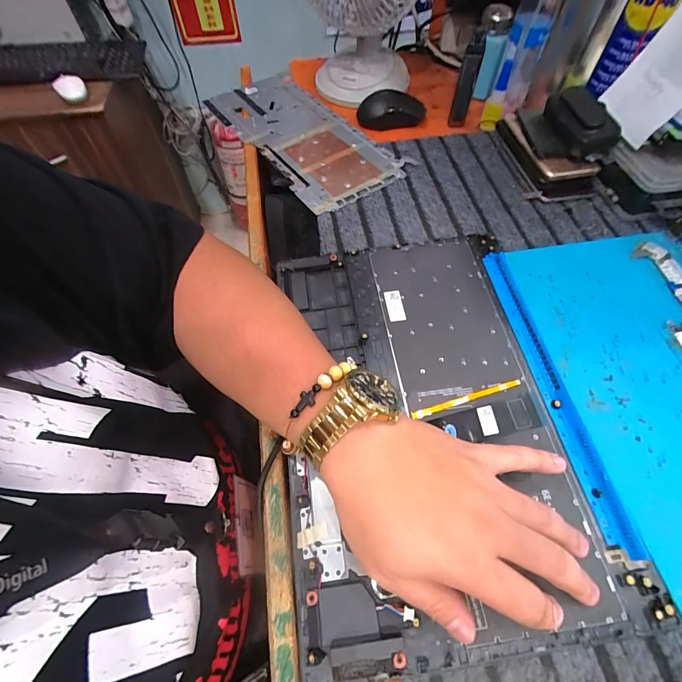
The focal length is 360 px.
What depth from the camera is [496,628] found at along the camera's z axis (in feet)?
0.757

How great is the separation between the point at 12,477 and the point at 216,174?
1498mm

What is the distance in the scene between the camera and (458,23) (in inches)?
27.24

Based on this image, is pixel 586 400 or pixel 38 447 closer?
pixel 38 447

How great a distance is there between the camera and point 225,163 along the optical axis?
1.372 meters

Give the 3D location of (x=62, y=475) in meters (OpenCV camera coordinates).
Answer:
(-0.171, 0.083, 0.220)

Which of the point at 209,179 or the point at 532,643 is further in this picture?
the point at 209,179

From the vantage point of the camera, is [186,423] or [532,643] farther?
[186,423]

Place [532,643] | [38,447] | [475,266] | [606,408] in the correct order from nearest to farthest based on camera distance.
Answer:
[38,447] → [532,643] → [606,408] → [475,266]

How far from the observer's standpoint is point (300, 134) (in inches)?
21.29

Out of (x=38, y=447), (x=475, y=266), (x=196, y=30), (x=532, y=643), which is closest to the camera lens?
(x=38, y=447)

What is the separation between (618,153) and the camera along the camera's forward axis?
0.432m

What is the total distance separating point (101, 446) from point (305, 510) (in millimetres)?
149

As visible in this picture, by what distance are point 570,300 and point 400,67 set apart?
0.519 m

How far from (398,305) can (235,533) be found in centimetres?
28.0

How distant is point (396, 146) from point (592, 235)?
0.285 meters

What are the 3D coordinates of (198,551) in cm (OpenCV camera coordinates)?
(-12.0, 17.8, 30.3)

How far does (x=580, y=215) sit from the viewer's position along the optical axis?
44.2cm

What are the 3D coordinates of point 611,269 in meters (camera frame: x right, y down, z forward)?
(0.292, -0.077, 0.386)

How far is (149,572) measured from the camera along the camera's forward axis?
278mm

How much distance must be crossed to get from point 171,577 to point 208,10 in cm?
177.2

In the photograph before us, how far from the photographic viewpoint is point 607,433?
0.966 ft

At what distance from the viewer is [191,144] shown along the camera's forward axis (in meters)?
1.364
